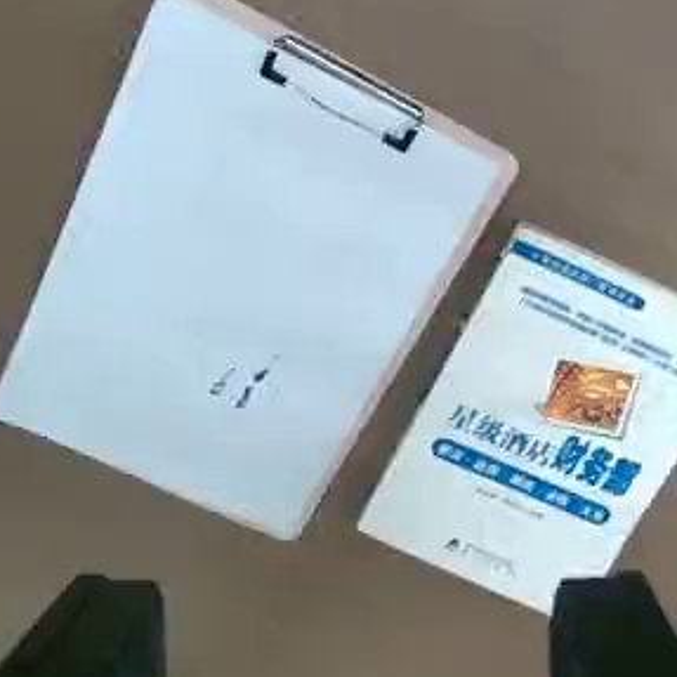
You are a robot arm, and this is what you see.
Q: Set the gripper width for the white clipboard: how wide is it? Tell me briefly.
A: Looks like 22.4 centimetres.
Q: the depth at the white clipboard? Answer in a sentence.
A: It's about 54.9 centimetres away.
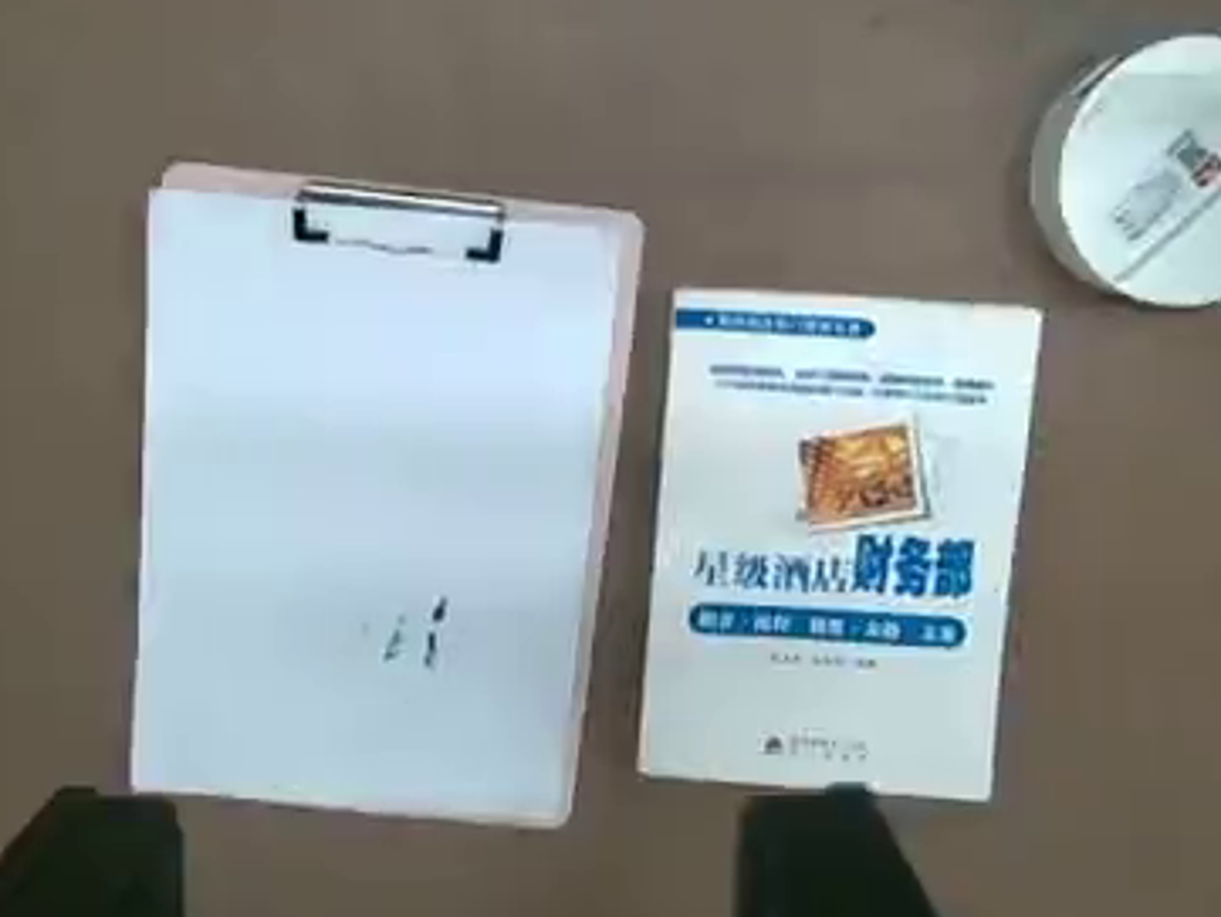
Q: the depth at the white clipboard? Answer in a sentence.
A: It's about 61.4 centimetres away.
